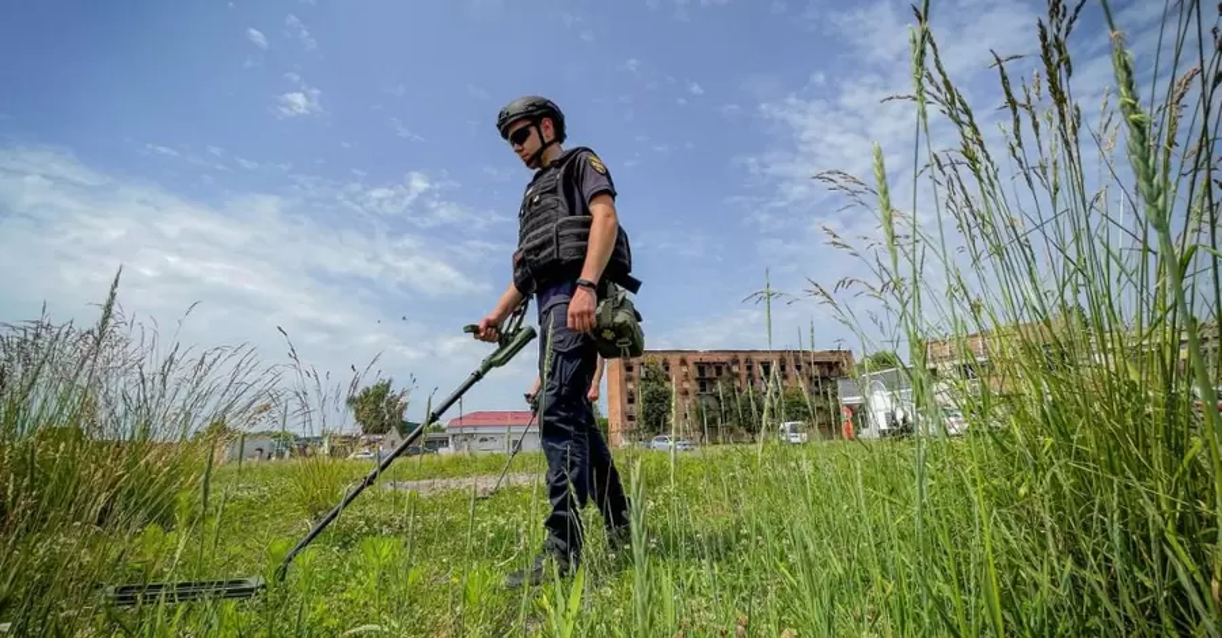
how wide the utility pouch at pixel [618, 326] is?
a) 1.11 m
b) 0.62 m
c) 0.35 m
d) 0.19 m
d)
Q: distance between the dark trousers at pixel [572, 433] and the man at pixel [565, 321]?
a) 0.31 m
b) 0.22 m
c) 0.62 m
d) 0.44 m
d)
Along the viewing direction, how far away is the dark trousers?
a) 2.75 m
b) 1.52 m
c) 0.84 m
a)
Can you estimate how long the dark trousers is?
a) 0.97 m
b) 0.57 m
a)
